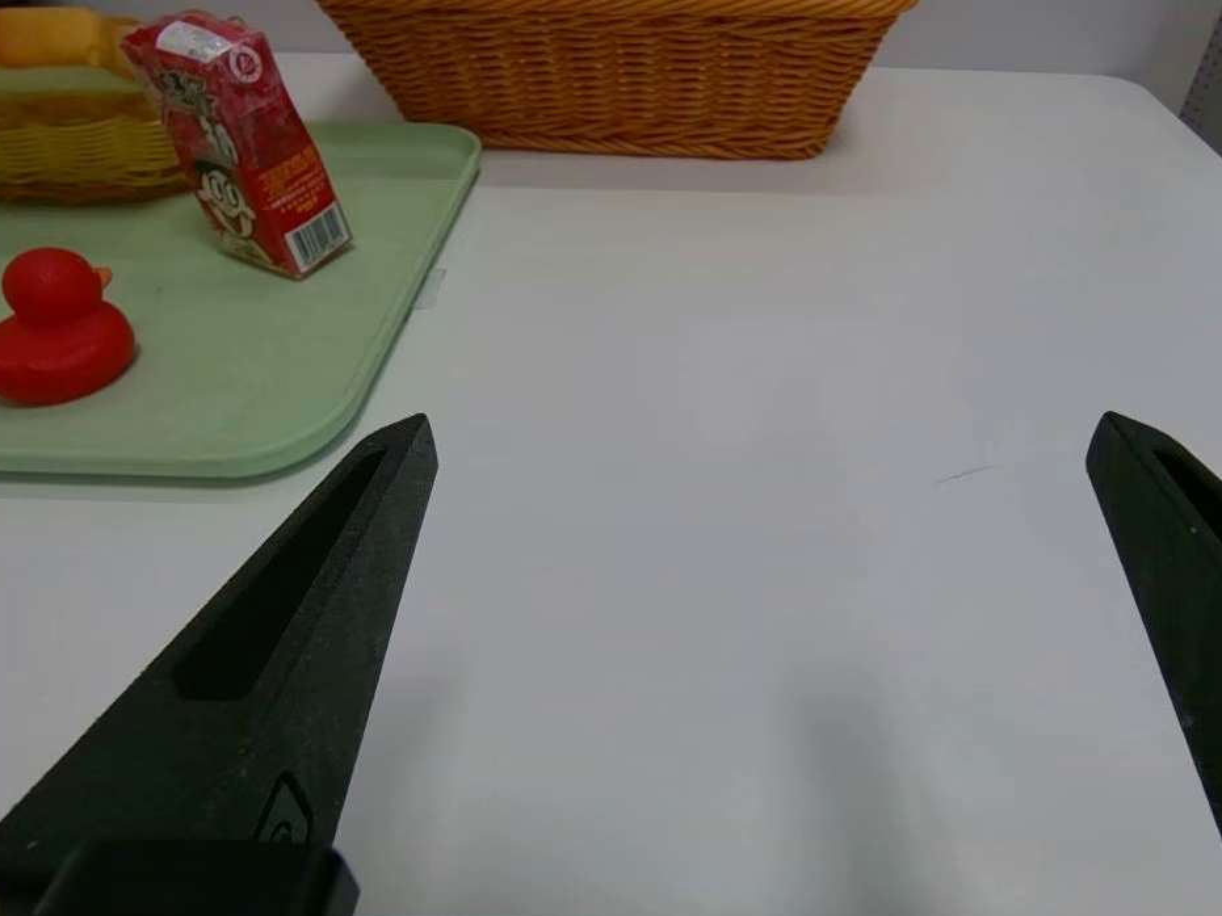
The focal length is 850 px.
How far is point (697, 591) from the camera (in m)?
0.231
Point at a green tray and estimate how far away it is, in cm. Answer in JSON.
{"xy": [238, 395], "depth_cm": 28.9}
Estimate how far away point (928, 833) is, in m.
0.182
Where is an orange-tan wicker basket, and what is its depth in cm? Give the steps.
Position in the image: (611, 76)
Endpoints: (379, 79), (857, 79)
Size in the image = 857 - 379 = 478 px
Real size ≈ 23.6 cm
Distance = focal length * real size / size in the image = 850 * 23.6 / 478 = 42.0 cm
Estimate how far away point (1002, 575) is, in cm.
23.7
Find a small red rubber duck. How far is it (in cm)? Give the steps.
Position in the image: (57, 349)
Endpoints: (10, 399), (99, 270)
Size in the image = sqrt((99 - 10)^2 + (399 - 270)^2) = 157 px
Real size ≈ 5.0 cm
Distance = focal length * real size / size in the image = 850 * 5.0 / 157 = 27.1 cm
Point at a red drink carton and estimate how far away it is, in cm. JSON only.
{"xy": [197, 54], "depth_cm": 28.1}
